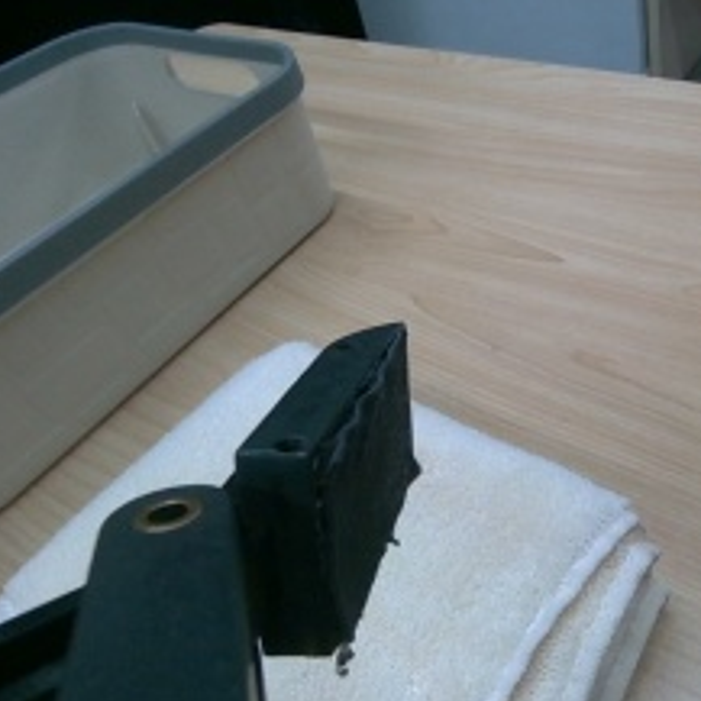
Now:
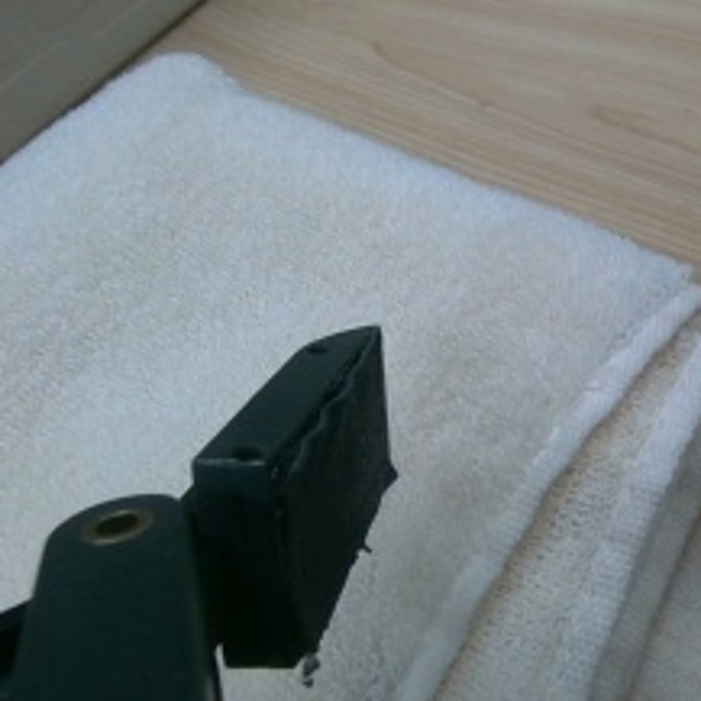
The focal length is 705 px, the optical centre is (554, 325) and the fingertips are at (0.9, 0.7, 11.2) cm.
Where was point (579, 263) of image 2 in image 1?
[556, 502]
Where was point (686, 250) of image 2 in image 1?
[638, 466]
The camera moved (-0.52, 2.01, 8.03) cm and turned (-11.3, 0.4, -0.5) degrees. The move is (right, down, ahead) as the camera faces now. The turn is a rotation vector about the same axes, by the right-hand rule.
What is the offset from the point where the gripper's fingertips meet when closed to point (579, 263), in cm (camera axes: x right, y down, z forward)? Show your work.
Same point in image 1: (556, 502)
Lens distortion: small
Without the rotation = (556, 502) rotated by (11.3, -0.4, 0.5) degrees = (550, 359)
Disparity in y = 359 − 263 = 96 px
Pixels from centre = 359 − 325 = 34 px
Depth = (focal length × move down − pixels from centre × move ahead) ÷ disparity = (705 × 2.01 − 34 × 8.03) ÷ 96 = (1417.05 − 273.02) ÷ 96 = 1144.03 ÷ 96 = 11.9 cm
Right of the camera = (x − centre x) × depth ÷ focal length = (579 − 554) × 11.9 ÷ 705 = 0.4 cm
Down from the camera = (y − centre y) × depth ÷ focal length = (263 − 325) × 11.9 ÷ 705 = -1.0 cm
Offset = (right, down, depth) − fingertips = (0.4, -1.0, 11.9) − (0.9, 0.7, 11.2) = (-0.5, -1.7, 0.7) cm
Is that point where the fingertips would close? maybe
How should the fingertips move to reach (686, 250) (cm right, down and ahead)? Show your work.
Same point in image 1: (638, 466)
Lens distortion: small
Without the rotation = (638, 466) rotated by (11.3, -0.4, 0.5) degrees = (631, 326)
Disparity in y = 326 − 250 = 76 px
Pixels from centre = 326 − 325 = 1 px
Depth = (focal length × move down − pixels from centre × move ahead) ÷ disparity = (705 × 2.01 − 1 × 8.03) ÷ 76 = (1417.05 − 8.03) ÷ 76 = 1409.02 ÷ 76 = 18.5 cm
Right of the camera = (x − centre x) × depth ÷ focal length = (686 − 554) × 18.5 ÷ 705 = 3.5 cm
Down from the camera = (y − centre y) × depth ÷ focal length = (250 − 325) × 18.5 ÷ 705 = -2.0 cm
Offset = (right, down, depth) − fingertips = (3.5, -2.0, 18.5) − (0.9, 0.7, 11.2) = (2.6, -2.7, 7.3) cm
Is that point where the fingertips would close? no
